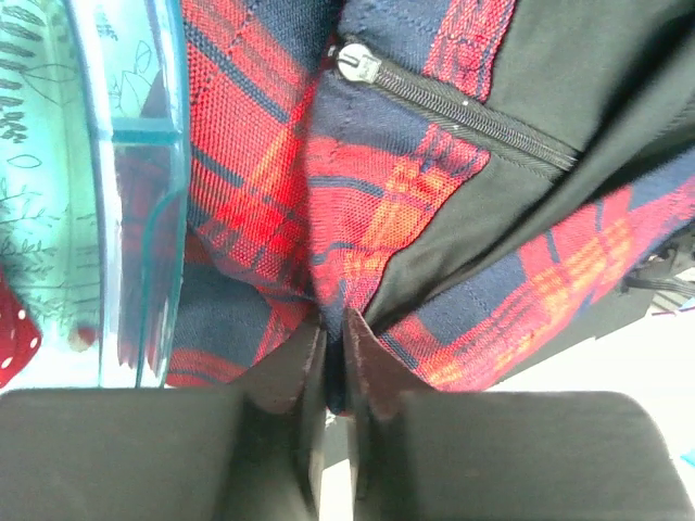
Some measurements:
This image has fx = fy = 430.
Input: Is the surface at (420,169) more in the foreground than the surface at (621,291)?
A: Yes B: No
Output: A
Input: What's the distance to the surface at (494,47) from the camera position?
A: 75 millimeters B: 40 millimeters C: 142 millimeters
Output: C
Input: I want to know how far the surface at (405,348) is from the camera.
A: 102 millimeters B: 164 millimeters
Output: B
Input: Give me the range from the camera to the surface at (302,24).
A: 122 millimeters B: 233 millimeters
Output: A
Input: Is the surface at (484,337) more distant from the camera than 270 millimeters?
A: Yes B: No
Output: B
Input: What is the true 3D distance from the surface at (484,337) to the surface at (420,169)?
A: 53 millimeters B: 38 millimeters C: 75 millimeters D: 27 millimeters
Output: C
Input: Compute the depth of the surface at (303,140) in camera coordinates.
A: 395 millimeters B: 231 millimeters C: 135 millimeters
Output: C
